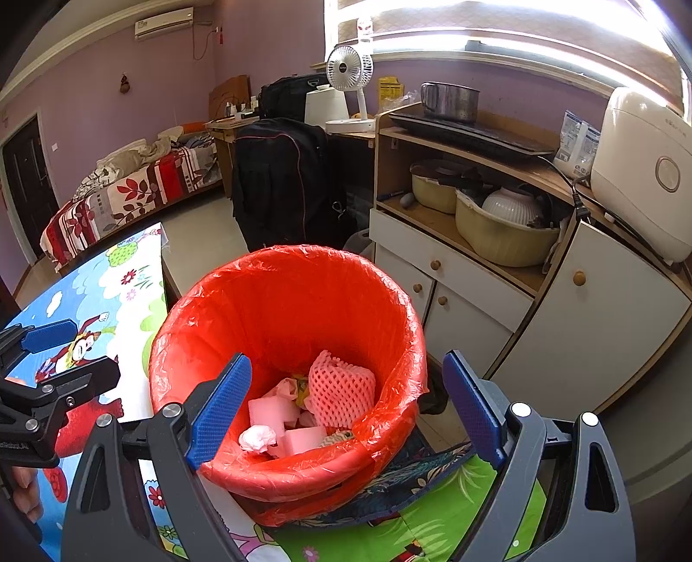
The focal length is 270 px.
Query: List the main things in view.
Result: Lined bin with trash, gripper jaws, bed, fan, backpack, cabinet, pot, rice cooker
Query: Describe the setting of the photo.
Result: It is a lived-in room with purple walls, seen from above a table with a colorful cartoon-print cover.
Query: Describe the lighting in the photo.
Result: Bright daylight from the window, overexposed there
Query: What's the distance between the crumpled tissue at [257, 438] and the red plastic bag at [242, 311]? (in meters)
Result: 0.167
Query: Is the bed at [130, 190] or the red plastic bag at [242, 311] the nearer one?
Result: red plastic bag
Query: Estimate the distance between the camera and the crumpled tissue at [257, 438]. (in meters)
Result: 0.288
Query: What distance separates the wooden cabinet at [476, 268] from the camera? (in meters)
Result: 0.516
